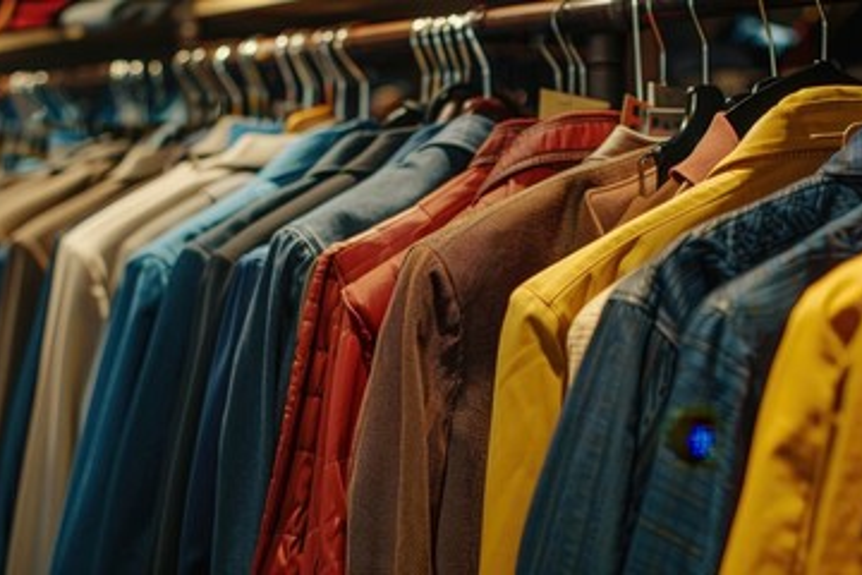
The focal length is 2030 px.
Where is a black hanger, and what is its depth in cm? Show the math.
Pixel: (784, 89)
Opposite edges: (729, 118), (839, 68)
Apparent size = sqrt((839 - 729)^2 + (118 - 68)^2) = 121 px
True size: about 10.8 cm
Distance from the camera = focal length * true size / apparent size = 2030 * 10.8 / 121 = 181.2 cm
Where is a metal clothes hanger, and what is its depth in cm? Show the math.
Pixel: (355, 75)
Opposite edges: (338, 29), (369, 116)
Apparent size = sqrt((369 - 338)^2 + (116 - 29)^2) = 92 px
True size: about 11.2 cm
Distance from the camera = focal length * true size / apparent size = 2030 * 11.2 / 92 = 247.1 cm
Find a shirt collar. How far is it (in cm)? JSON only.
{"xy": [805, 123], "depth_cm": 172.5}
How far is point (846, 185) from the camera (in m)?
1.583
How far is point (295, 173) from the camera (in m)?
2.217
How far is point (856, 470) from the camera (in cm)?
138.2
